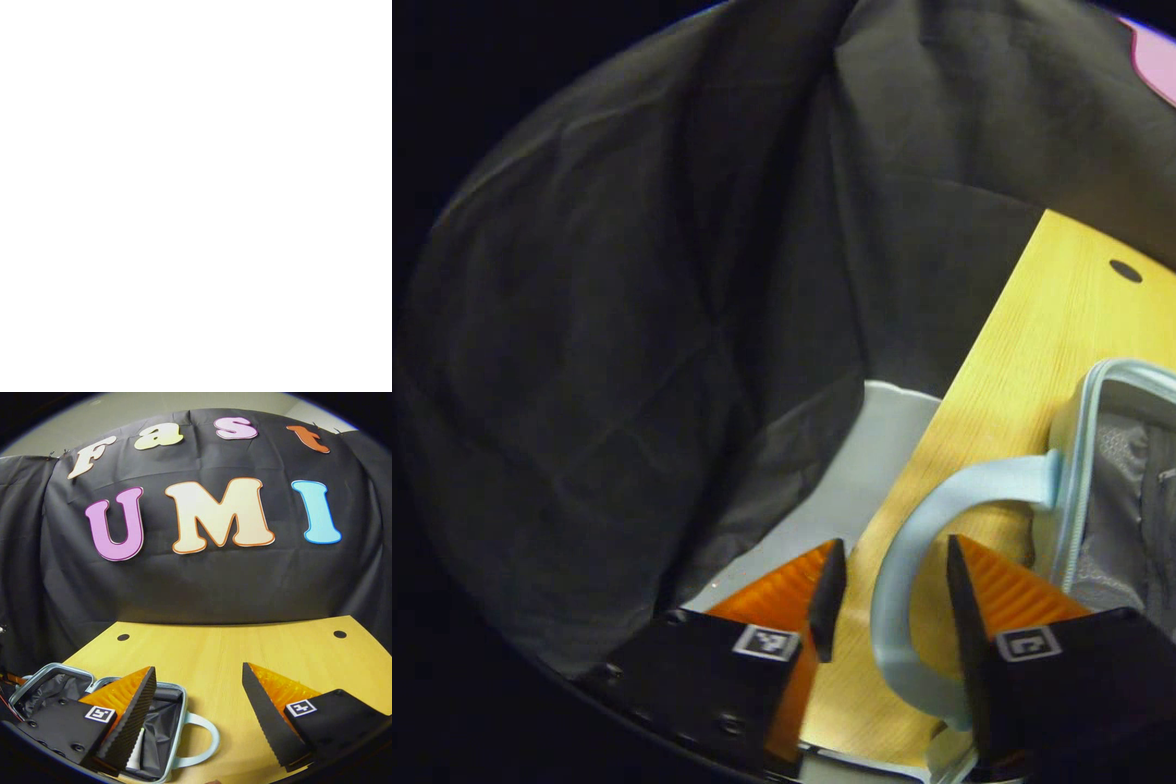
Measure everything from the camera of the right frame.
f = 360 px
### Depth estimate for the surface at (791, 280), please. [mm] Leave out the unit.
618

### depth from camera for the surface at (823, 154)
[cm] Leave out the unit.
45.3

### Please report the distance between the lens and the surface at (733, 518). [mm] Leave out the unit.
726

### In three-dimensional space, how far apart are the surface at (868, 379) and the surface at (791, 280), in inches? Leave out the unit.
21.1

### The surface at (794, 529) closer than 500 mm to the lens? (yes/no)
no

